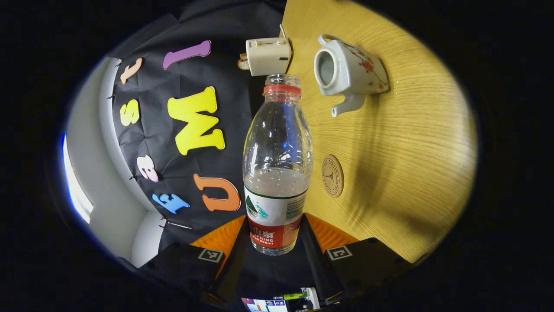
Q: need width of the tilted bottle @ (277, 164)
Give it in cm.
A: 5.3 centimetres
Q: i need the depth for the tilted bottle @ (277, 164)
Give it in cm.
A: 9.6 centimetres
